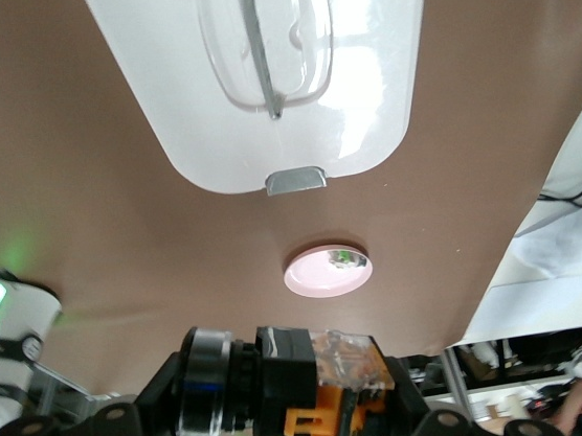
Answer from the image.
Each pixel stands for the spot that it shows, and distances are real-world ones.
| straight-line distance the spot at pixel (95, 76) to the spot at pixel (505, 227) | 29.9 inches |
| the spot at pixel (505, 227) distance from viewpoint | 31.7 inches |
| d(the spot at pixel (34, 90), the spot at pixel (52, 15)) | 4.0 inches |
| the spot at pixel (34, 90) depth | 19.4 inches |
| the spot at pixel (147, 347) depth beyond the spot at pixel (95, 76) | 23.2 inches |
